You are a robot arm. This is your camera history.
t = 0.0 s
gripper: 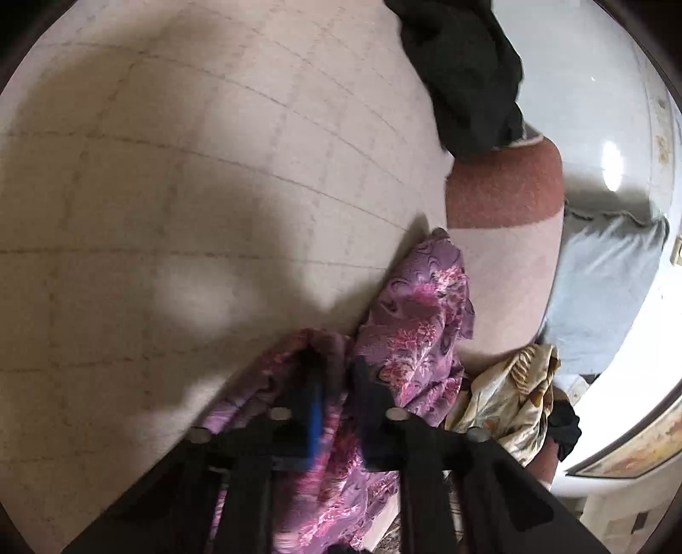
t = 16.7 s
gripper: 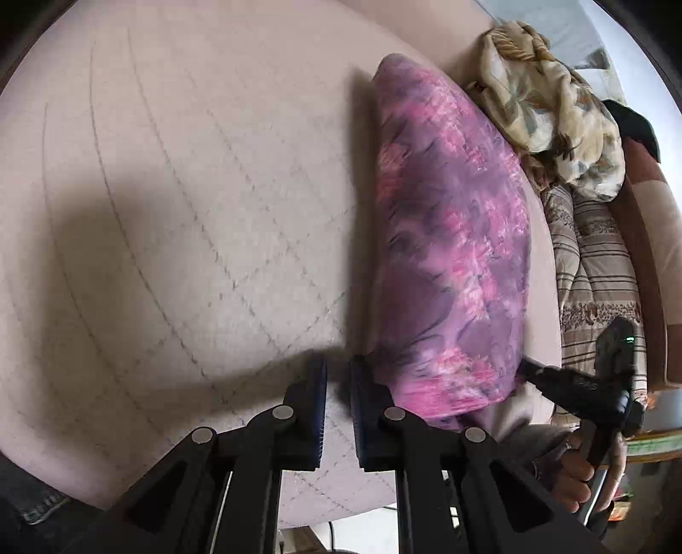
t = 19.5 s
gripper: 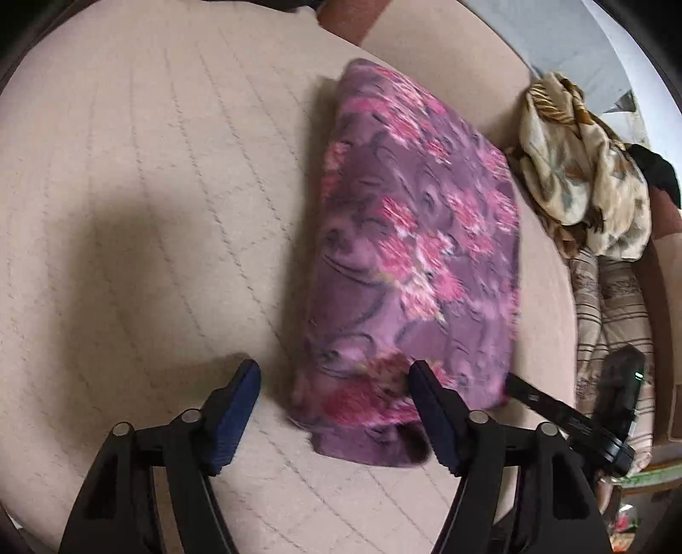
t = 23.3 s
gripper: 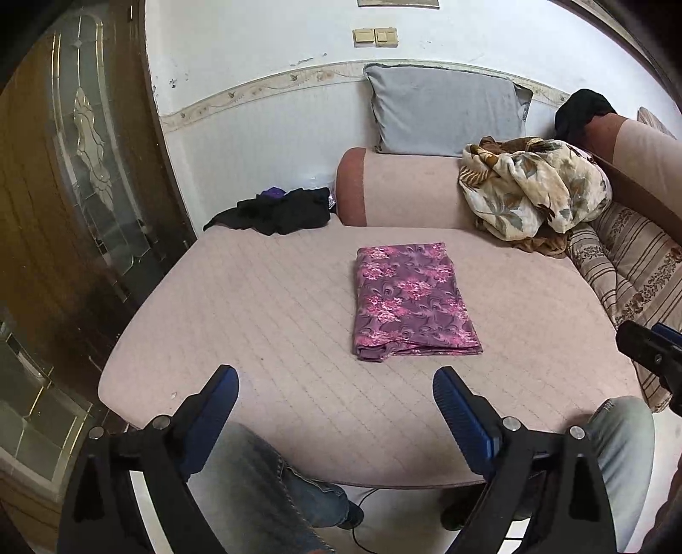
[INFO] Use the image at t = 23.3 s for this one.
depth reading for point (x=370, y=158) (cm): 83.5
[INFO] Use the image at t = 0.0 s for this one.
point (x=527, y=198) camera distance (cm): 29.8
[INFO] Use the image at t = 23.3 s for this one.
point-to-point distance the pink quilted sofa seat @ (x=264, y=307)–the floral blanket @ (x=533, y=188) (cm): 75.6
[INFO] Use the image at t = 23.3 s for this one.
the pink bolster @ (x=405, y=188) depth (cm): 76.6
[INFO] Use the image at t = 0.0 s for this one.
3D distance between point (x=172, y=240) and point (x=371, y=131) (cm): 15.0
